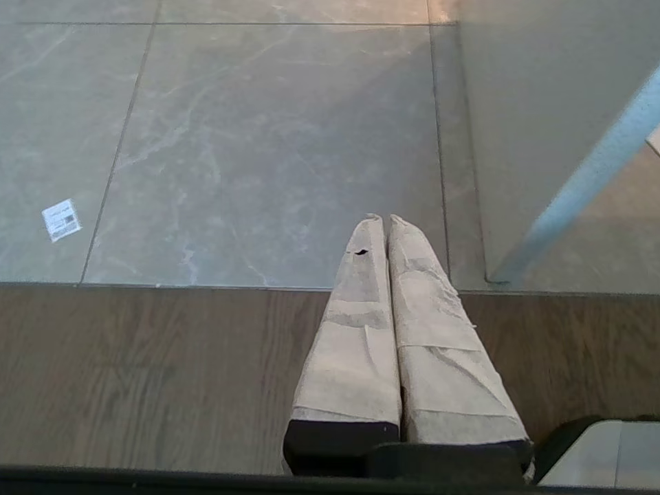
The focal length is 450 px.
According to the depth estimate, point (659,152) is 82 cm from the camera.
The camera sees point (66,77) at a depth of 95 cm.
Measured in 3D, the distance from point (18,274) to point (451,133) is 81 cm.
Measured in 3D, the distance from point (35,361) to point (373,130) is 70 cm.
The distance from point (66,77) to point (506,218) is 92 cm.
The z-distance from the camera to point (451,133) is 86 cm.
